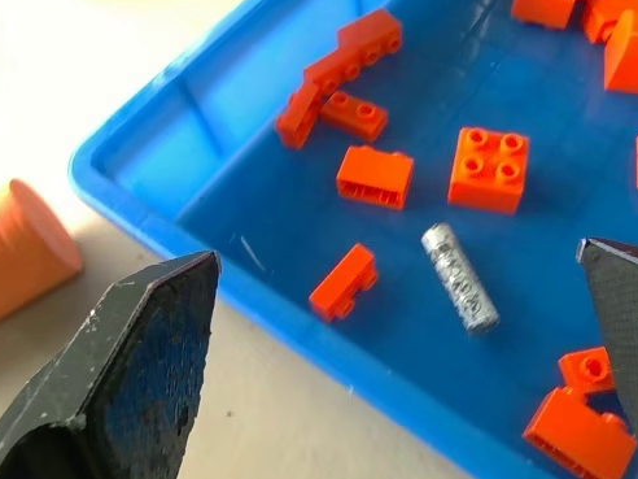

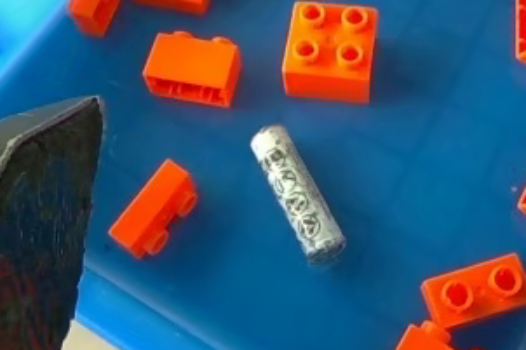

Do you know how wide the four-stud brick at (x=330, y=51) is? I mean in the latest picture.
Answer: 1.2 in.
